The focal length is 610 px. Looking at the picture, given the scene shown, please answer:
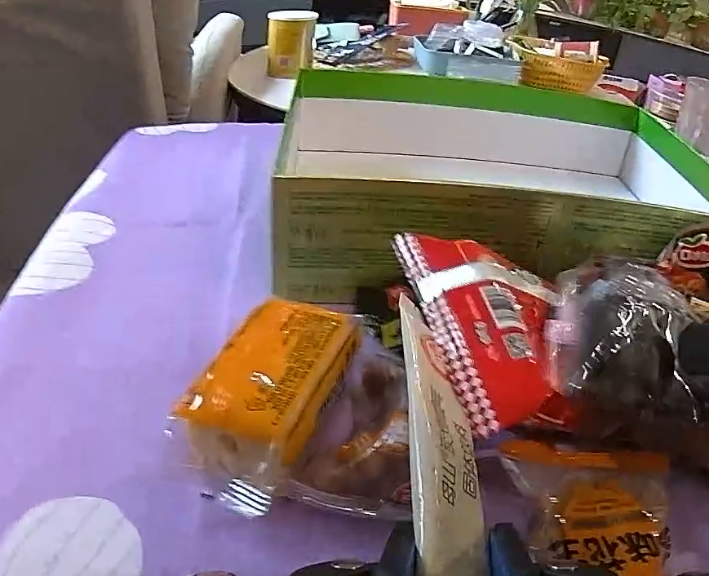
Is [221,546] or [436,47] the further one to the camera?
[436,47]

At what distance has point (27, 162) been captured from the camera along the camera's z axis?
2.212 ft

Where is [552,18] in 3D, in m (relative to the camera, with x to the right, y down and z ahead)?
(0.768, -1.155, 2.292)

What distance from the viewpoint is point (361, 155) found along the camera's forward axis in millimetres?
416

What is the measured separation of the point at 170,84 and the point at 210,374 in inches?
25.25

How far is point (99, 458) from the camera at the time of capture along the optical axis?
0.708 feet

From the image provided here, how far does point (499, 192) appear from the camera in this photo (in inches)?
10.65

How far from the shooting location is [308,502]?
0.192 m

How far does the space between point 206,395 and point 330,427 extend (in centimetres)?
4.3

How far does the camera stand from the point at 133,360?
0.263 metres

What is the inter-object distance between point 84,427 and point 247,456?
0.086 metres

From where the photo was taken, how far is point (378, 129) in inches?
16.22

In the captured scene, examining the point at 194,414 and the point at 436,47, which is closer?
the point at 194,414

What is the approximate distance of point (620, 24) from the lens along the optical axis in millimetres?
2354

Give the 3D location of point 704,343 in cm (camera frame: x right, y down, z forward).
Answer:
(9.2, 1.2, 14.3)

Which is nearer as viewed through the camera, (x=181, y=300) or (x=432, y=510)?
(x=432, y=510)

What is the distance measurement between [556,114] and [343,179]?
240mm
